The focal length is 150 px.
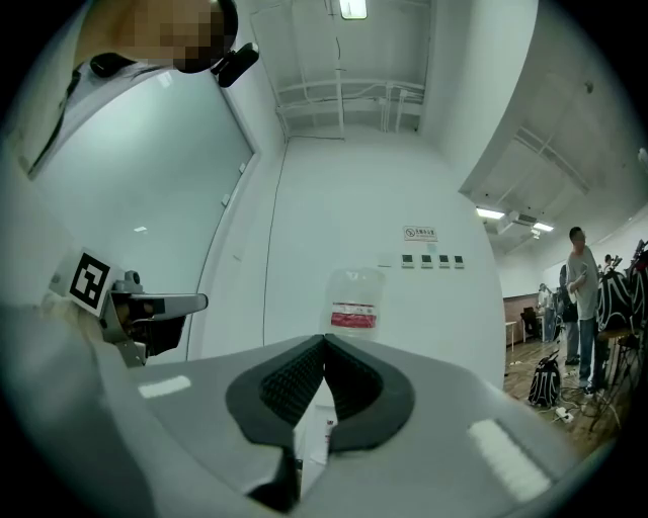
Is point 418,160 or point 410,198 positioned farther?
point 418,160

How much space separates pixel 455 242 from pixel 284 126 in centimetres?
222.5

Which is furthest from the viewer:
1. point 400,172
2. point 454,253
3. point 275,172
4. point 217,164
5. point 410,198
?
point 275,172

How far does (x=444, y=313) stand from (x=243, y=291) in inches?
52.80

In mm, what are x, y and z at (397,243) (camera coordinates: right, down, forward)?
(503, -99, 995)

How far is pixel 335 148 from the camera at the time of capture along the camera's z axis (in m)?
1.489

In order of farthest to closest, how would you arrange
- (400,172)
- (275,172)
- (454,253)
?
(275,172), (400,172), (454,253)

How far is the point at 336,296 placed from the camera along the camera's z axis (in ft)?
2.235

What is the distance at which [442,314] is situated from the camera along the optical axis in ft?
2.596

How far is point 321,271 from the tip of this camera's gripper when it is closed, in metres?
0.870

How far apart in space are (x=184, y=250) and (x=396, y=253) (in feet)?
4.159

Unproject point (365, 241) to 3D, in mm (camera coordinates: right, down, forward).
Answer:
(277, -112, 1024)

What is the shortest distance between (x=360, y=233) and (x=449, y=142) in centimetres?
152.0

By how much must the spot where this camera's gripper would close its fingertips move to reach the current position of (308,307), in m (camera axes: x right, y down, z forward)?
(-0.091, 0.247, 0.793)

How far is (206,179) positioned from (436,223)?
5.374 ft

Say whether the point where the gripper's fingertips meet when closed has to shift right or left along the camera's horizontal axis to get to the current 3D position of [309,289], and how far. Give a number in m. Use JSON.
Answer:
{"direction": "left", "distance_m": 0.088}

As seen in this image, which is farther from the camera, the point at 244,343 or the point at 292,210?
the point at 292,210

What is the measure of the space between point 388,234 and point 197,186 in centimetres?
125.6

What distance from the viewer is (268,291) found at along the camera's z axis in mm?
959

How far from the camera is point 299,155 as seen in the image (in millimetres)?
1497

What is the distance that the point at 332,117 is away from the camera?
169.1cm

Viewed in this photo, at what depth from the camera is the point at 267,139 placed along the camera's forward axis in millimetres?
1292

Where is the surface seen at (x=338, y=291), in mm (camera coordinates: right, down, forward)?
(64, 155, 681)

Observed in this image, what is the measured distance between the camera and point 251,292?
0.968m

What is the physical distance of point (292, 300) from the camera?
923mm

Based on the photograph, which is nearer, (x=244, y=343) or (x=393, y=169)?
(x=244, y=343)

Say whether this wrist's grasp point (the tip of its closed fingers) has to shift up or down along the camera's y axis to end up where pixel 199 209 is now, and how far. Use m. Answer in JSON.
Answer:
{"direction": "up", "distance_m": 0.333}
